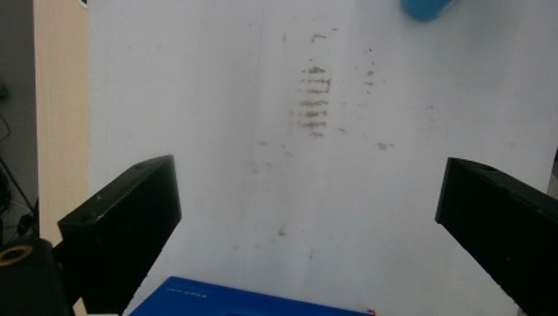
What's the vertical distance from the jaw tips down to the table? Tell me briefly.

The tips are 7.7 in up.

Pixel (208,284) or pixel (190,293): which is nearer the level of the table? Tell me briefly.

It's pixel (208,284).

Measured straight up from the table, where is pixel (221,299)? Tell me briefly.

It's 0.9 in up.

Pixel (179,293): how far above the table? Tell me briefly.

It's 1.0 in up.

